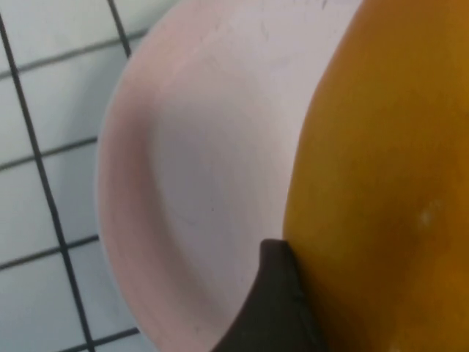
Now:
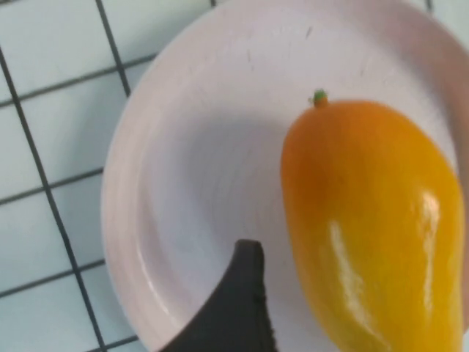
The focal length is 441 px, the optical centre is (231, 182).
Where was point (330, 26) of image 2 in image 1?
out of view
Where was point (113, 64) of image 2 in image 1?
[117, 36]
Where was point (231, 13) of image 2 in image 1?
out of view
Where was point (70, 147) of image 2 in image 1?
[67, 116]
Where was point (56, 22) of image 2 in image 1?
out of view
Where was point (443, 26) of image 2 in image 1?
out of view
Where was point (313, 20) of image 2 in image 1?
out of view
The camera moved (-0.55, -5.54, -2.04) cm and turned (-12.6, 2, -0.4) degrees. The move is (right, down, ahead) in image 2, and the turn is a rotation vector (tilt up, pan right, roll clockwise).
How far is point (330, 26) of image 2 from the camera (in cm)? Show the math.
Same point in image 1: out of view, so can't triangulate
Depth ≈ 19.9 cm
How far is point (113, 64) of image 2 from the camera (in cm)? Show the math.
Same point in image 1: (117, 36)
Lens distortion: small
Without the rotation = (117, 36) rotated by (12.6, -2, 0.4) degrees = (89, -85)
Disparity in y = -85 − 64 = -149 px
Pixels from centre = -85 − 182 = -267 px
Depth = (focal length × move down − pixels from centre × move ahead) ÷ disparity = (441 × (-5.54) − (-267) × (-2.04)) ÷ (-149) = (-2443.14 − 544.68) ÷ (-149) = -2987.82 ÷ (-149) = 20.1 cm
